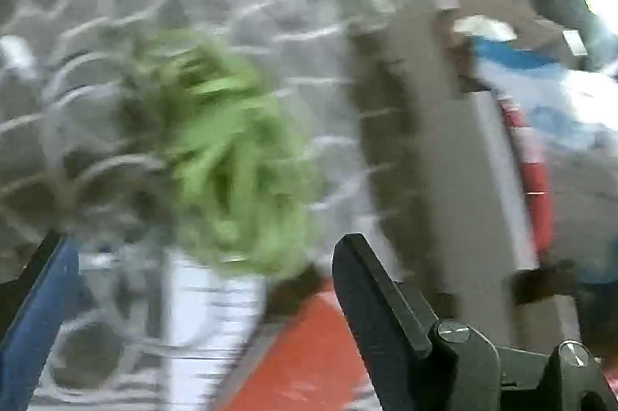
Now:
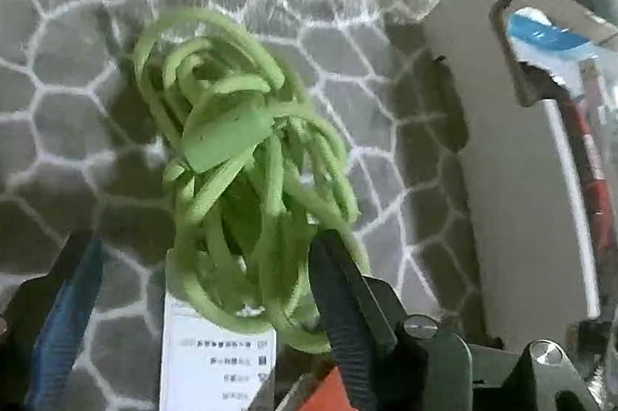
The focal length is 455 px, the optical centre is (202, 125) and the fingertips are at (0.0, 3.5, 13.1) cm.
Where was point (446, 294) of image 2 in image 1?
[405, 255]
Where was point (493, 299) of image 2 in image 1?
[446, 261]
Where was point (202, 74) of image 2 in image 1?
[186, 79]
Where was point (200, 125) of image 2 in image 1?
[184, 119]
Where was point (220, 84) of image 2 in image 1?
[202, 86]
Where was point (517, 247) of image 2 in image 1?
[463, 217]
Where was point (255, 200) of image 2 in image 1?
[235, 174]
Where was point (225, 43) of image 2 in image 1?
[207, 55]
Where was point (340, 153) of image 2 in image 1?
[309, 140]
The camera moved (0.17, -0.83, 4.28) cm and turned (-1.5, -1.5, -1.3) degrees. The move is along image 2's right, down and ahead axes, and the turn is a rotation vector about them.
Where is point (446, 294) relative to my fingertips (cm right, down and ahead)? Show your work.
In image 1: (405, 255)
Lens distortion: too large to triangulate
Depth by eye ≈ 17.0 cm
Right of the camera ≈ 10.7 cm
Down from the camera ≈ 7.5 cm
From the fingertips = (right, down, depth) - fingertips = (10.7, 7.5, 17.0) - (0.0, 3.5, 13.1) = (10.7, 4.0, 3.9) cm
Between the fingers? no
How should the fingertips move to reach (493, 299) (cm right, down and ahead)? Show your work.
In image 1: (446, 261)
Lens distortion: too large to triangulate
Depth by eye ≈ 16.3 cm
Right of the camera ≈ 13.1 cm
Down from the camera ≈ 7.9 cm
From the fingertips = (right, down, depth) - fingertips = (13.1, 7.9, 16.3) - (0.0, 3.5, 13.1) = (13.1, 4.4, 3.2) cm
Between the fingers? no
